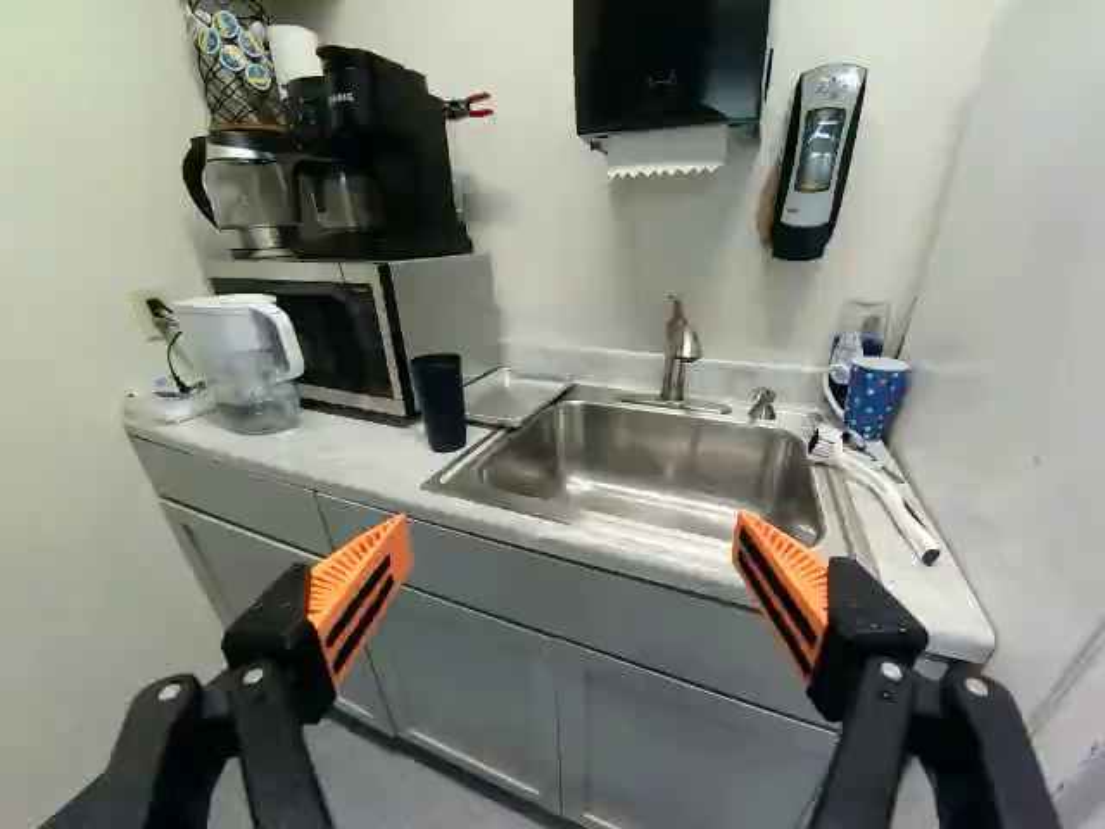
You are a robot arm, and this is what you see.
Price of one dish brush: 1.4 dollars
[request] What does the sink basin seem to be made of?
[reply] The sink basin seems to be made of stainless steel.
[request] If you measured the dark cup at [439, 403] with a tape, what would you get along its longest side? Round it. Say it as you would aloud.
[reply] Eighteen centimetres.
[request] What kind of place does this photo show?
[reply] A small kitchenette
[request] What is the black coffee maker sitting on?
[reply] The black coffee maker is sitting on top of the microwave.
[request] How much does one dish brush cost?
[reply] 1.4 dollars
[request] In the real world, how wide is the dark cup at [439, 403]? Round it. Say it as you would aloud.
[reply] Eight centimetres.
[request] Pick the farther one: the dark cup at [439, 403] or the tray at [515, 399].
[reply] The tray.
